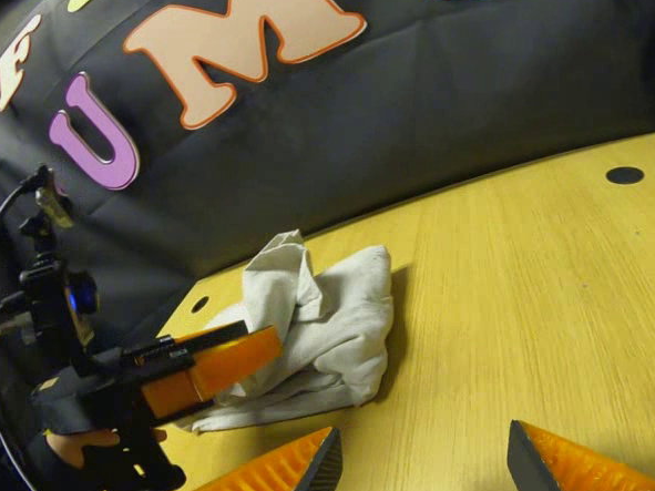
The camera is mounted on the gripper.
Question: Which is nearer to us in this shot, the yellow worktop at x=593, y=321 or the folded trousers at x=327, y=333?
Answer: the yellow worktop

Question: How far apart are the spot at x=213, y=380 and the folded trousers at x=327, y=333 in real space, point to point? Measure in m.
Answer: 0.12 m

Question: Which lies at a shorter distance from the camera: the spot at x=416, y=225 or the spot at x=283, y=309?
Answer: the spot at x=283, y=309

